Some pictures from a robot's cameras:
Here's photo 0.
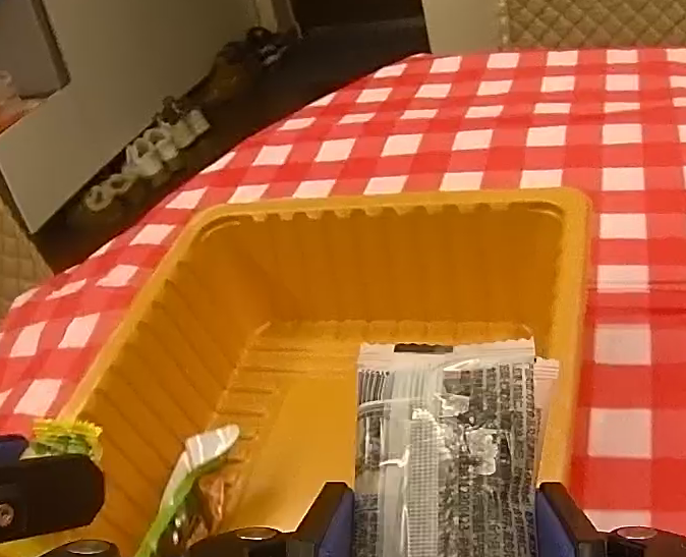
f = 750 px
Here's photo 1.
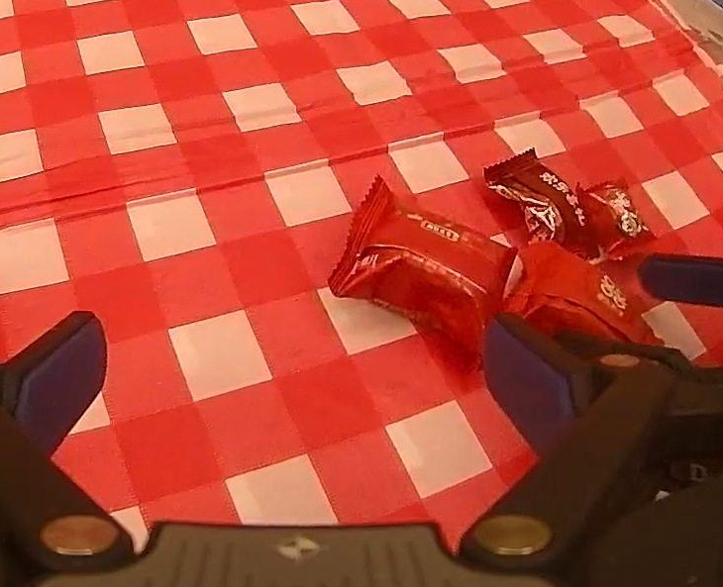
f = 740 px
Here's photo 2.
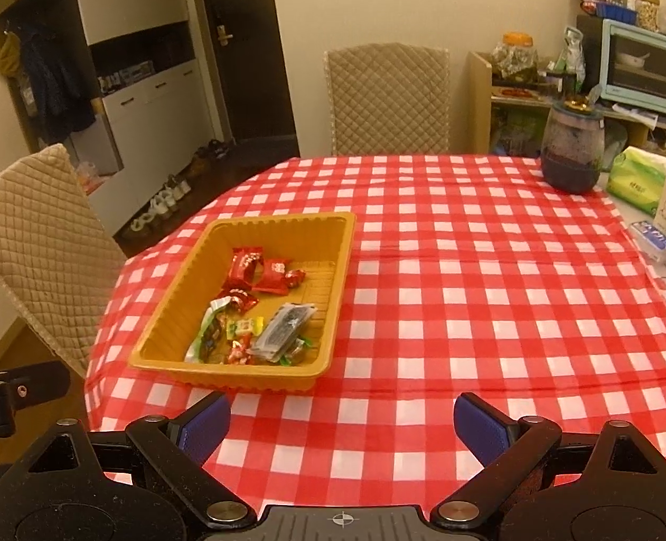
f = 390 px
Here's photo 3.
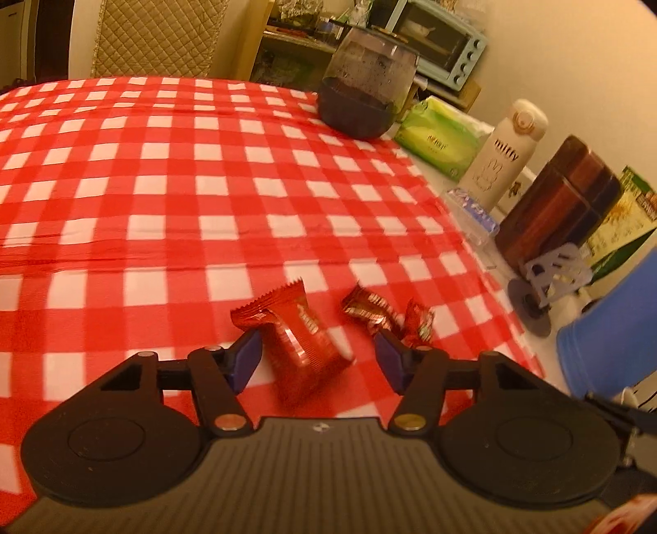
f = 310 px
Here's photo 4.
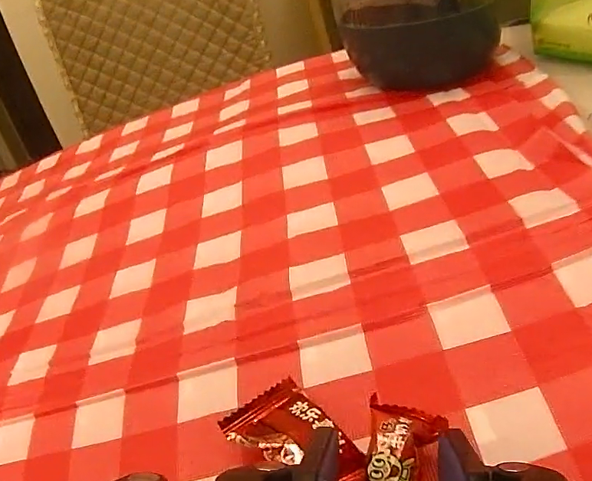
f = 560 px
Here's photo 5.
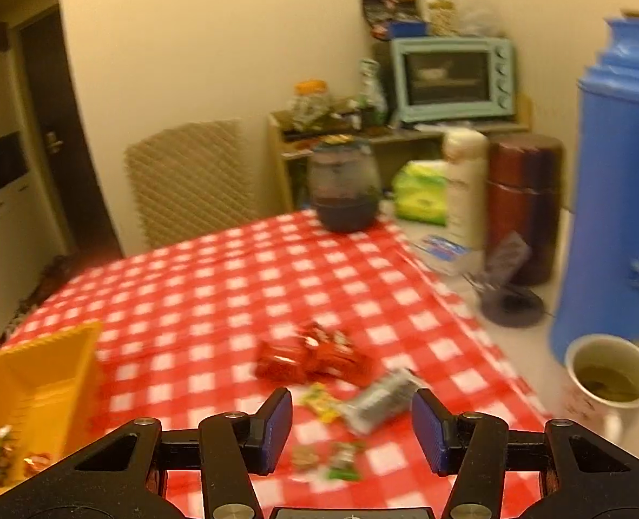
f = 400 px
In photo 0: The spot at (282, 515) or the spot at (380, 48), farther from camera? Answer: the spot at (380, 48)
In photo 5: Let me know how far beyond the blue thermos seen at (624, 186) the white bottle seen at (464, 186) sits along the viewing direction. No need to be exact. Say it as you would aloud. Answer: one foot
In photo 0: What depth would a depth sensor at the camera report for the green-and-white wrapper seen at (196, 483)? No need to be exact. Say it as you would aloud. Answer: one foot
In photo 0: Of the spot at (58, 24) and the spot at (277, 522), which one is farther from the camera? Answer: the spot at (58, 24)
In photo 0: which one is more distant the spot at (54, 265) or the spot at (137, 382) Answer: the spot at (54, 265)
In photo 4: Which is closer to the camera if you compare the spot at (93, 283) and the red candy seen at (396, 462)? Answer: the red candy seen at (396, 462)
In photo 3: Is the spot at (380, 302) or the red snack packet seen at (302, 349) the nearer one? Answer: the red snack packet seen at (302, 349)
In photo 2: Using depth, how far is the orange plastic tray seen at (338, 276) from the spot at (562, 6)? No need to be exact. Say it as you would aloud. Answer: five feet
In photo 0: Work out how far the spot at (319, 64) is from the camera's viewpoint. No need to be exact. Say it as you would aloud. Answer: ten feet
